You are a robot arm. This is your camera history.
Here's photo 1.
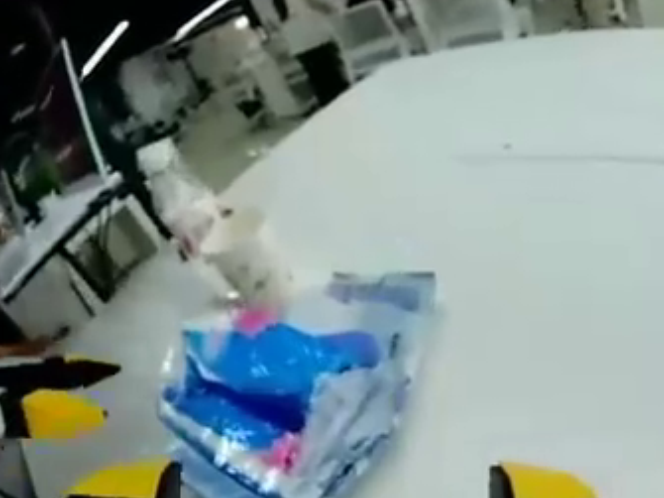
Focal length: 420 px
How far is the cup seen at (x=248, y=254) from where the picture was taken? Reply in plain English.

The camera is 34.7 centimetres from the cup seen at (x=248, y=254).

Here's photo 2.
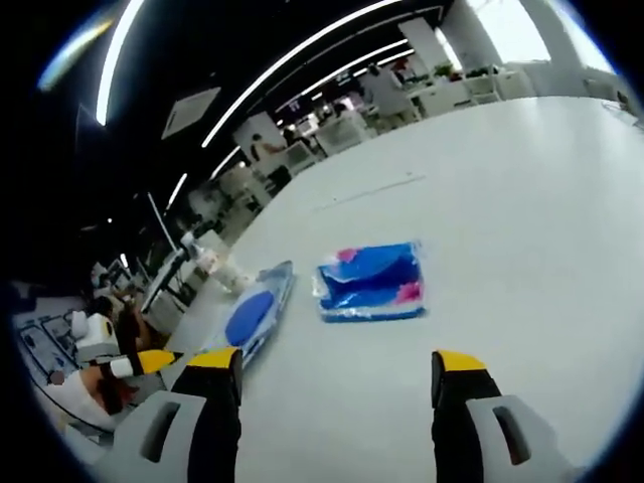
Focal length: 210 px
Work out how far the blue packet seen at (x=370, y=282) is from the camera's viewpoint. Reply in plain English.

Roughly 24.0 centimetres.

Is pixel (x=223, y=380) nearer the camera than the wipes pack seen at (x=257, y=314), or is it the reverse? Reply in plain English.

Pixel (x=223, y=380) is nearer the lens.

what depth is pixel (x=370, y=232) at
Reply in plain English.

Close to 33.8 centimetres.

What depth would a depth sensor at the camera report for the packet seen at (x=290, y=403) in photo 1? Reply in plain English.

22.0 centimetres or so.

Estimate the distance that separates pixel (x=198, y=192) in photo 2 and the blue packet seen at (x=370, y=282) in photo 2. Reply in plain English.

Just about 524.0 centimetres.

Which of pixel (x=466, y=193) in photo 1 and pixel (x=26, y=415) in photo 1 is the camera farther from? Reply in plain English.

Pixel (x=466, y=193) in photo 1 is the more distant one.

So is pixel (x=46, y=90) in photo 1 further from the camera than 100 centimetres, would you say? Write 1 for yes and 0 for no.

0

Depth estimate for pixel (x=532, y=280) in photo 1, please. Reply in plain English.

Looks like 28.1 centimetres.

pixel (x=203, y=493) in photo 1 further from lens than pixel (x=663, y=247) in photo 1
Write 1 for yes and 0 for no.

0

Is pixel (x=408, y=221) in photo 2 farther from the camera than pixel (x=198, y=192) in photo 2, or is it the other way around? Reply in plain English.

It's pixel (x=198, y=192) in photo 2.

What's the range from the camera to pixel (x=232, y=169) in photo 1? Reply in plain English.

About 354.0 centimetres from the camera.

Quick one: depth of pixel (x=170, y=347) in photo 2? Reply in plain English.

The depth is 46.3 centimetres.

